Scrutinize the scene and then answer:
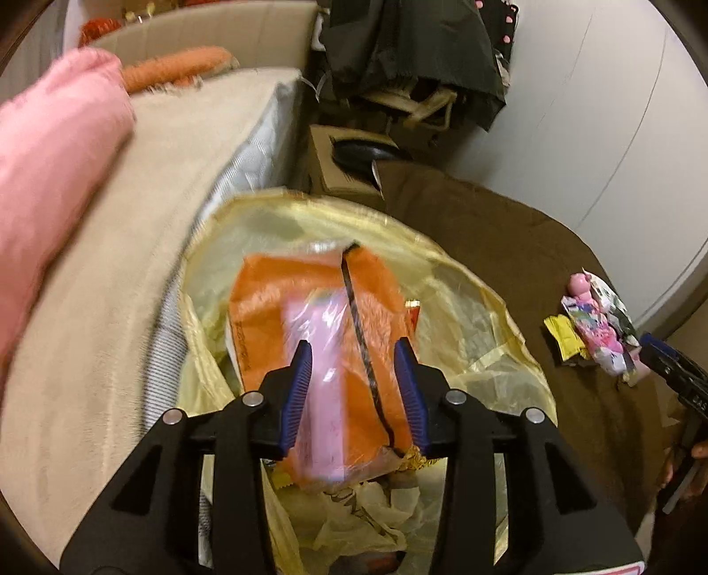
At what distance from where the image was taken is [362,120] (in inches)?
47.89

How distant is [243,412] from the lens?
0.226ft

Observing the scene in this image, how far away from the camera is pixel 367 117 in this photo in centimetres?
117.6

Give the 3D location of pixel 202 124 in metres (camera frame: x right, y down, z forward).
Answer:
(-0.247, -0.263, 0.344)

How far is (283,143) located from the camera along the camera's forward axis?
753 millimetres

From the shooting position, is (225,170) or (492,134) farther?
(492,134)

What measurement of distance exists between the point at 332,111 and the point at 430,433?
1.51 metres

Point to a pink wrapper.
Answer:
[321, 350]

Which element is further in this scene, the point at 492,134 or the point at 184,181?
the point at 492,134

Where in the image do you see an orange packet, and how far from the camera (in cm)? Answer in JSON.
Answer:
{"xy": [266, 309], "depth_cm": 15.3}

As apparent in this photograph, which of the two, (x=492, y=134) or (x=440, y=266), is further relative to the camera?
(x=492, y=134)

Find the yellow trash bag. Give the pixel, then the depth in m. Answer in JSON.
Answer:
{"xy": [509, 354], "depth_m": 0.166}

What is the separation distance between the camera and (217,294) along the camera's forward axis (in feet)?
0.54

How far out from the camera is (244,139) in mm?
322

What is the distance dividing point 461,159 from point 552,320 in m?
1.48

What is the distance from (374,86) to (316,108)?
601 millimetres

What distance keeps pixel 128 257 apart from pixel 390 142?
95.1 cm

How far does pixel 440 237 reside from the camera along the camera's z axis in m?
0.25

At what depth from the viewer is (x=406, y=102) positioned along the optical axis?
2.714 ft

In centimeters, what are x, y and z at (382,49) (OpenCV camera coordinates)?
(9.9, -73.2, 61.5)
